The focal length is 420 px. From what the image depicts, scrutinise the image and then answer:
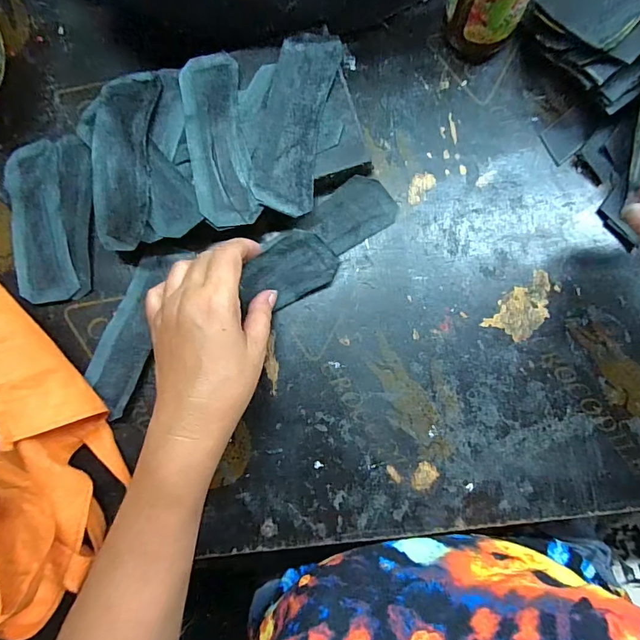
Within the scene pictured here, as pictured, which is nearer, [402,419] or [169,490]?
[169,490]

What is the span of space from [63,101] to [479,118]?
0.37 meters

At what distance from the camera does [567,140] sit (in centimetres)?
34.9

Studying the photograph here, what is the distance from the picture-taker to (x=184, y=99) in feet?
1.16

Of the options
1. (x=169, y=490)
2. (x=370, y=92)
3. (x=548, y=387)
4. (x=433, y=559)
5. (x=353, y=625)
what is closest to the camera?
(x=353, y=625)

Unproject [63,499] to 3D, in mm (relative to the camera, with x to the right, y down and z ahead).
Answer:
(-182, 128, 298)

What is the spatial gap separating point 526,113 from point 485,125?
36 mm

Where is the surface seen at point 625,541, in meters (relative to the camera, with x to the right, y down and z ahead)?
(0.375, 0.272, 0.496)

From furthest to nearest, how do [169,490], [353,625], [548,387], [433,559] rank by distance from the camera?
[548,387] → [433,559] → [169,490] → [353,625]

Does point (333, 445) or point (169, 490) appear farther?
point (333, 445)

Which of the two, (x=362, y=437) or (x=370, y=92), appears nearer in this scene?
(x=362, y=437)

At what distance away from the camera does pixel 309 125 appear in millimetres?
342

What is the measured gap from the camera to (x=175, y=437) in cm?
26.6

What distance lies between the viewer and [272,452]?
1.096 feet

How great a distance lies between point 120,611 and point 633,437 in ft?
1.23

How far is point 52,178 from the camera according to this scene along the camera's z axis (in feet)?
1.25

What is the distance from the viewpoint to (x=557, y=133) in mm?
352

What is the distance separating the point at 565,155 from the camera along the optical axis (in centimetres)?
34.8

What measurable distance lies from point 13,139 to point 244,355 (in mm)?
312

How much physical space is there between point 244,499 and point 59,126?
366mm

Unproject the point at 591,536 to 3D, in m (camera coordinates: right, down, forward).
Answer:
(0.258, 0.206, 0.384)

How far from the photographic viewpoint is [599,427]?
0.32 metres

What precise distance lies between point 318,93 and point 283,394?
246 mm
